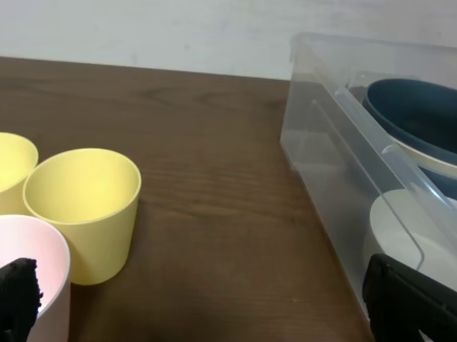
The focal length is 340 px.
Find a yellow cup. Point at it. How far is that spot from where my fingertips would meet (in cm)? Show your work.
Where the fingertips would meet: at (191, 274), depth ≈ 9.5 cm
Yellow cup: at (83, 185), depth ≈ 27.4 cm
Ahead = object depth - fingertip depth = 27.4 - 9.5 = 17.9 cm
Right of the fingertips ≈ -8.9 cm
Down from the fingertips ≈ -0.9 cm
Total distance = √(ahead² + right² + down²) = √(17.9² + (-8.9)² + (-0.9)²) = 20.0 cm
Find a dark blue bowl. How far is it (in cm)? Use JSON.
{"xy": [440, 120], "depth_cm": 40.6}
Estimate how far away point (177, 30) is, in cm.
56.6
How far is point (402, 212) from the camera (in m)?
0.207
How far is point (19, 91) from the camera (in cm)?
49.1
